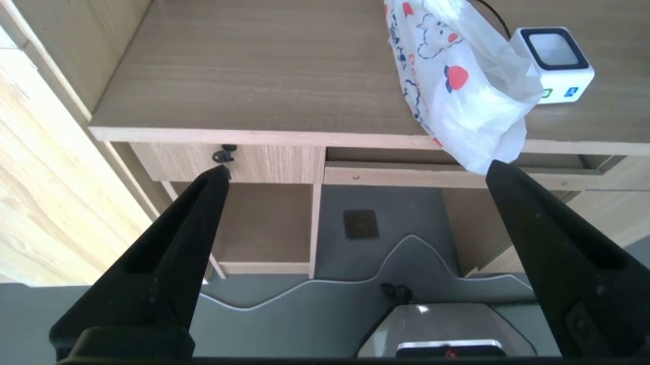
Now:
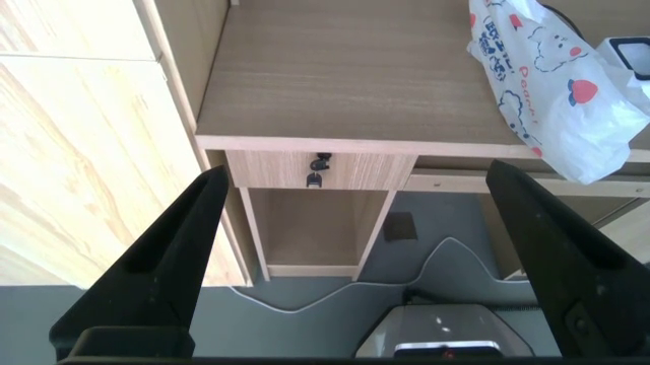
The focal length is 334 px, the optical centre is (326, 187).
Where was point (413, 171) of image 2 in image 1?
[328, 164]
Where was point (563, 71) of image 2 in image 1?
[440, 57]
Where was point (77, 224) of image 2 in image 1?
[2, 219]
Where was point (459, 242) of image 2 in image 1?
[421, 240]
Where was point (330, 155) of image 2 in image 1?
[235, 147]
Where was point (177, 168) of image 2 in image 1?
[83, 161]
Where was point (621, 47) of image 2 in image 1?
[532, 37]
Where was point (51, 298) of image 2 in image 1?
[3, 297]
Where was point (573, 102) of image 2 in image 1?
[449, 89]
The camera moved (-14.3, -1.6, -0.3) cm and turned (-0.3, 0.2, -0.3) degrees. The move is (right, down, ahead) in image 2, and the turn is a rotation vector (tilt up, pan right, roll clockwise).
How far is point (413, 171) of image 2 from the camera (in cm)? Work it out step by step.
Match in image 1: (328, 164)
Lens distortion: small
With the camera's turn undone = (328, 164) rotated by (0.3, -0.2, 0.3) degrees = (327, 162)
Disparity in x = 327 - 413 = -86 px
Pixels from centre = 327 - 326 = 1 px
Depth = (focal length * move right - pixels from centre * move ahead) / disparity = (334 * (-14.3) - 1 * (-0.3)) / (-86) = (-4776.2 - (-0.3)) / (-86) = -4775.9 / (-86) = 55.5 cm
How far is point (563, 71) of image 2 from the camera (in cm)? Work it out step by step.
Match in image 1: (440, 57)
Lens distortion: small
With the camera's turn undone = (440, 57) rotated by (0.3, -0.2, 0.3) degrees = (440, 56)
Disparity in x = 440 - 563 = -123 px
Pixels from centre = 440 - 326 = 114 px
Depth = (focal length * move right - pixels from centre * move ahead) / disparity = (334 * (-14.3) - 114 * (-0.3)) / (-123) = (-4776.2 - (-34.2)) / (-123) = -4742 / (-123) = 38.6 cm
